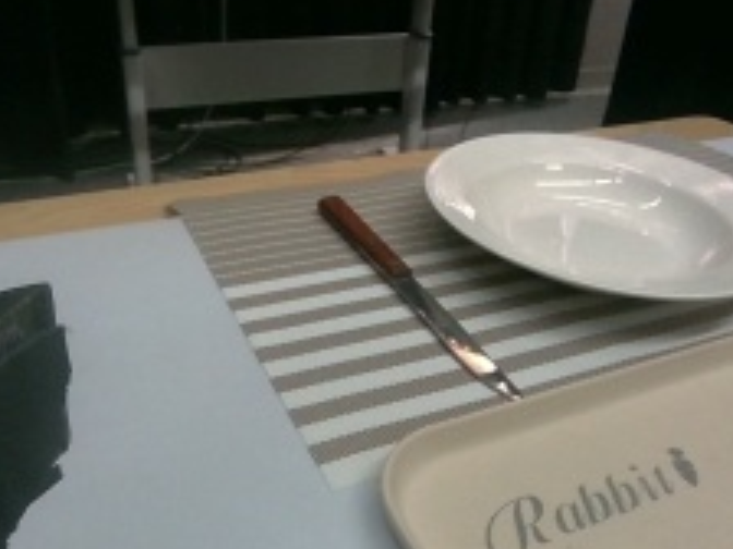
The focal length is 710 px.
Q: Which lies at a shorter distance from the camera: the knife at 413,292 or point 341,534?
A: point 341,534
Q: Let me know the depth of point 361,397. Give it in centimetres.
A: about 31.0cm
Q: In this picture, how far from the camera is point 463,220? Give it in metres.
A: about 0.393m
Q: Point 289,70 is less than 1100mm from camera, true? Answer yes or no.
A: no
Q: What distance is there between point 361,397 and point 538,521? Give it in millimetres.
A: about 92mm
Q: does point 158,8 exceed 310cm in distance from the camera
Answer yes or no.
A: no
